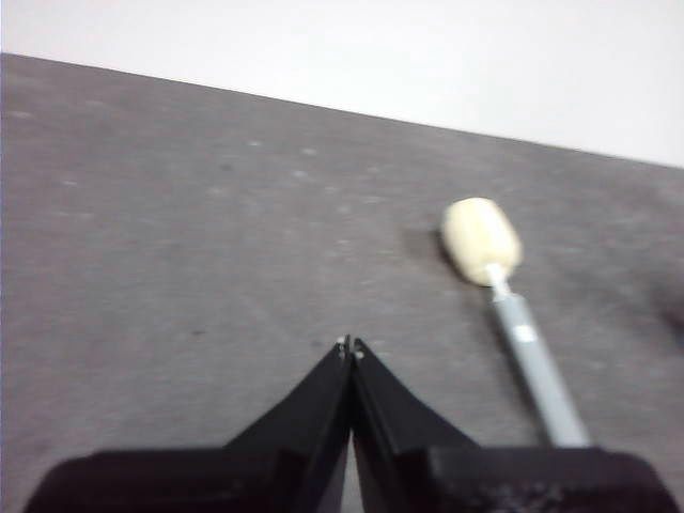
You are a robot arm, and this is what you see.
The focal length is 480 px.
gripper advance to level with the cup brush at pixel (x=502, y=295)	22.1 centimetres
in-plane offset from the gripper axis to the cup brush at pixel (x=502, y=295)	right: 11.6 centimetres / down: 8.5 centimetres
